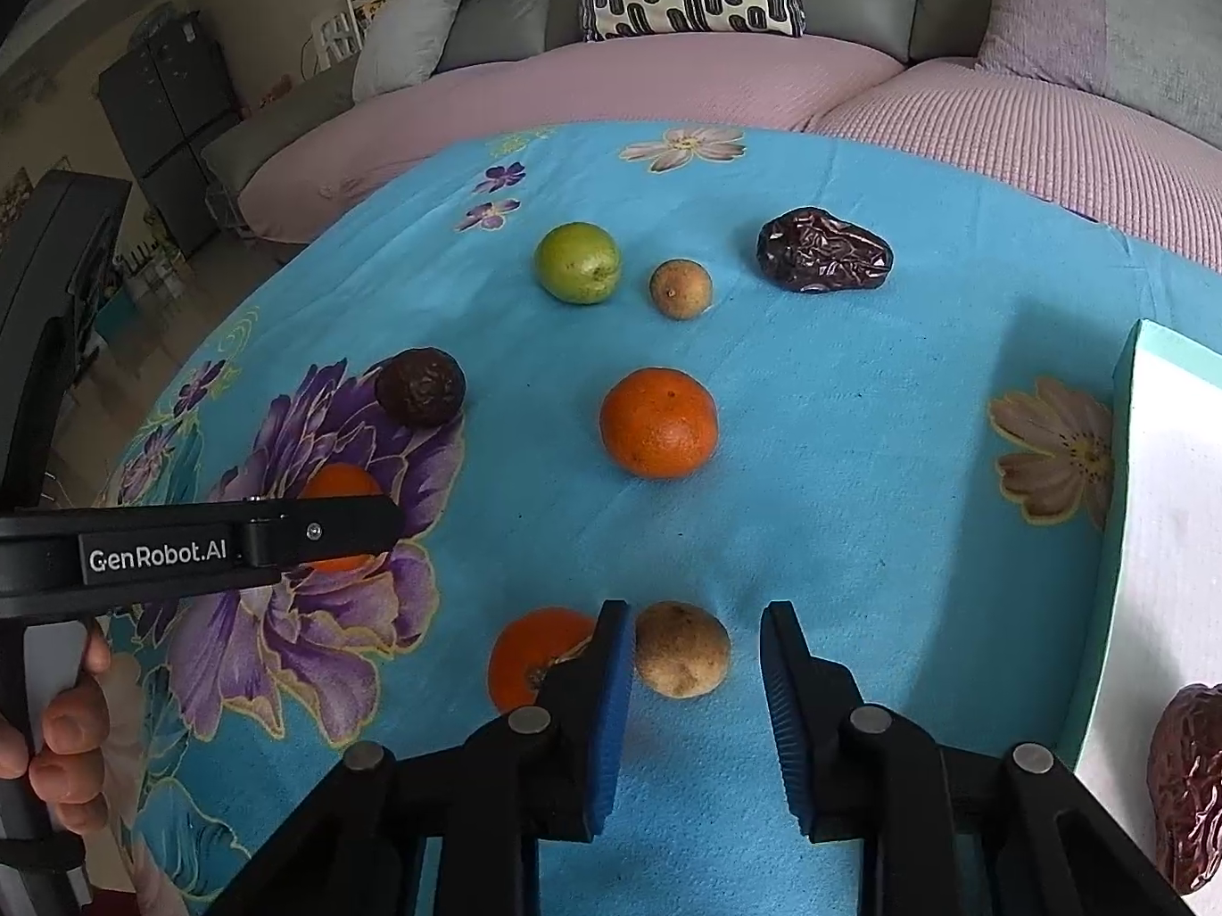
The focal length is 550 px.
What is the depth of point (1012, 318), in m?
0.20
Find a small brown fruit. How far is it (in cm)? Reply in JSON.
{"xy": [681, 643], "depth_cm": 12.5}
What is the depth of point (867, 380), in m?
0.19
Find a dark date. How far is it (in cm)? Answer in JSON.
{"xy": [810, 252], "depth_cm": 20.0}
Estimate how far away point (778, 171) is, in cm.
28.6
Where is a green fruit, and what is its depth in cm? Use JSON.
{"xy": [577, 260], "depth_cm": 22.1}
